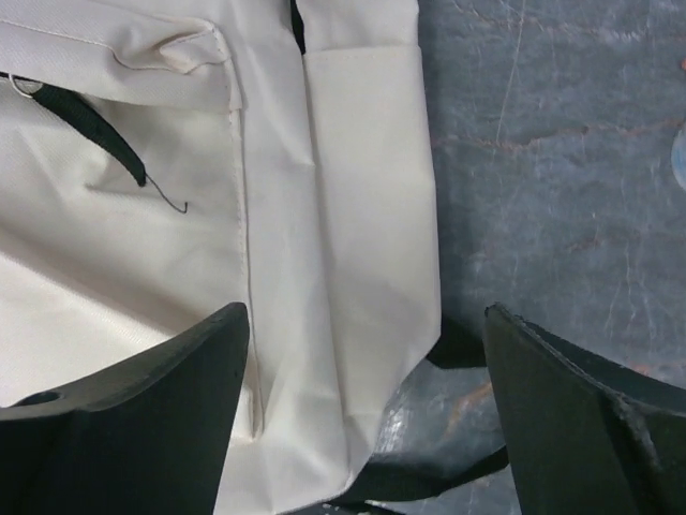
Along the camera's viewing axis, the point at (396, 325) is 20.5 centimeters out.
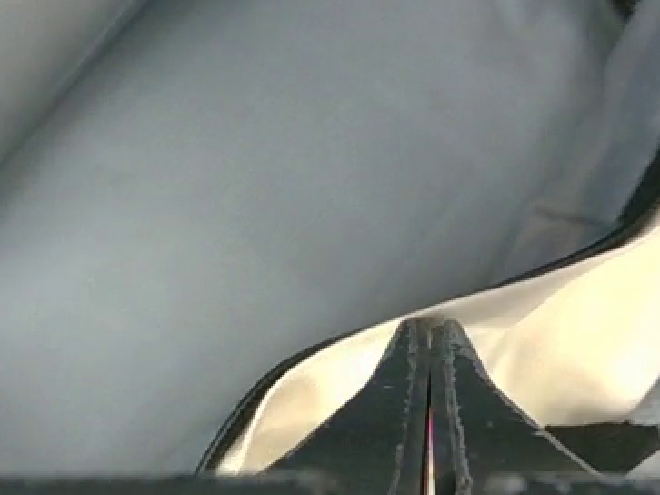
Along the camera's viewing axis, the point at (150, 312) is 24.9 centimeters out.
